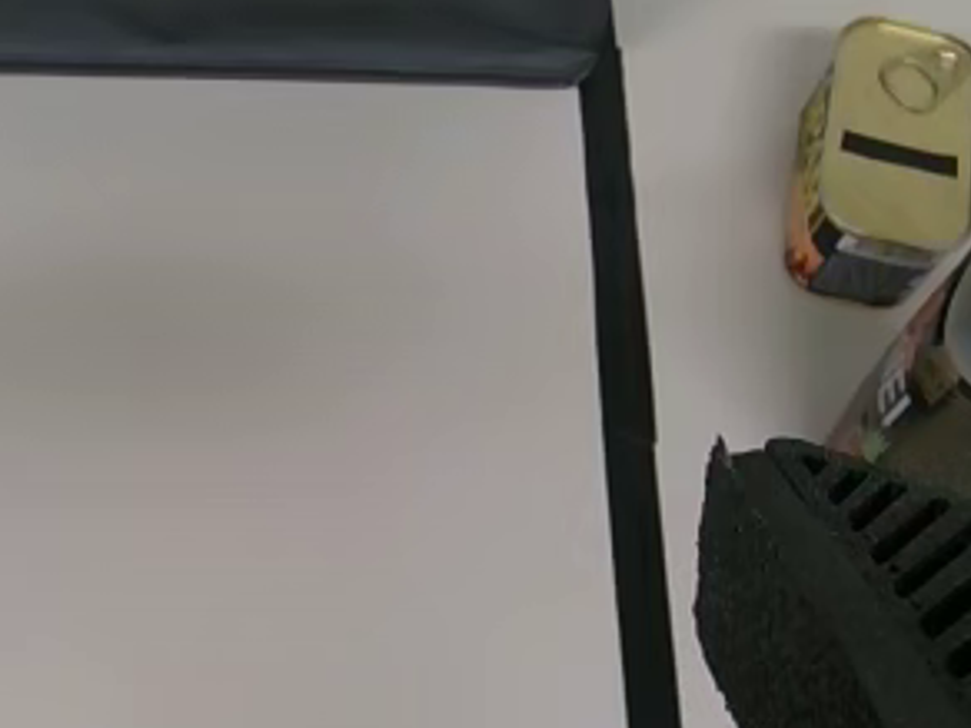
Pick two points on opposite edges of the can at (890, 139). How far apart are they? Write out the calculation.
Actual size ≈ 11.0 cm
Opposite edges: (870, 304), (905, 23)
Apparent size = sqrt((905 - 870)^2 + (304 - 23)^2) = 283 px
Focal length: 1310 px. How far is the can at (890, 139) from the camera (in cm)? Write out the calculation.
Depth = focal length * actual size / apparent size = 1310 * 11.0 / 283 = 50.9 cm
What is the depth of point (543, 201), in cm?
52.1
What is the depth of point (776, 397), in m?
0.486
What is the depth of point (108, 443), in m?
0.474
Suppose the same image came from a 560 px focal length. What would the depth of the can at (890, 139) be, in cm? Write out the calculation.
Depth = focal length * actual size / apparent size = 560 * 11.0 / 283 = 21.8 cm
